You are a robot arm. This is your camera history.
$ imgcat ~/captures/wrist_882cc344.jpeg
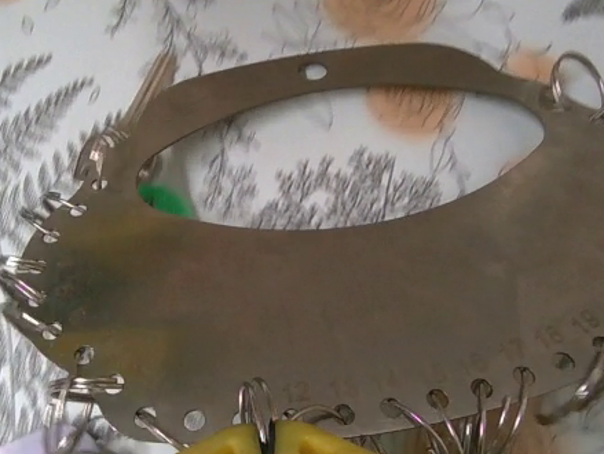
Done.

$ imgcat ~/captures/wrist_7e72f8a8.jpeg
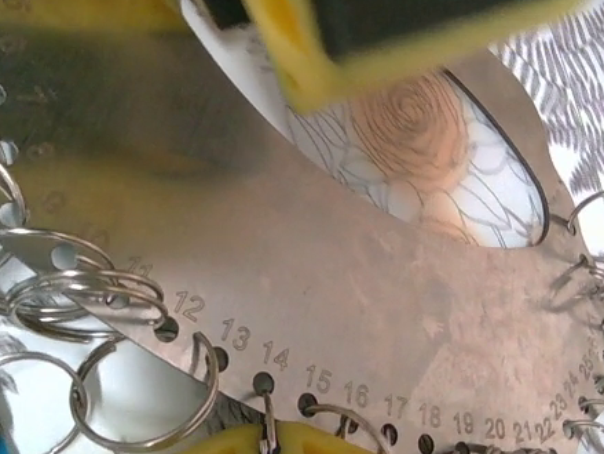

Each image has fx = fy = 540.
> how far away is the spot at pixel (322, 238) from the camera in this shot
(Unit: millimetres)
Depth: 112 millimeters.
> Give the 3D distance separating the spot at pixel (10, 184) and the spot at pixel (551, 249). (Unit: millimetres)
Roughly 136 millimeters in a straight line.
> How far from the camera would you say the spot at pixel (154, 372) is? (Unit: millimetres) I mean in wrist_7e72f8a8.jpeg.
About 91 millimeters from the camera.
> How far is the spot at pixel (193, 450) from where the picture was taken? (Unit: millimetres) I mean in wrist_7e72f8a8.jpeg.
About 77 millimeters.
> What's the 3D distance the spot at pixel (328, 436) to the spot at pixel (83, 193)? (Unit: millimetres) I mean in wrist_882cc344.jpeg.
100 millimeters or so.
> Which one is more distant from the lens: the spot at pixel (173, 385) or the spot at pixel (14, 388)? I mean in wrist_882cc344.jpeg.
The spot at pixel (14, 388), by depth.
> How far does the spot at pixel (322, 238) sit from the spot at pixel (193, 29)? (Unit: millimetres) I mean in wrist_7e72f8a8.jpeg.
My estimate is 51 millimeters.
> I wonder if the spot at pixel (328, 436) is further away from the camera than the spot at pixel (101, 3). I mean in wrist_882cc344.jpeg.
no
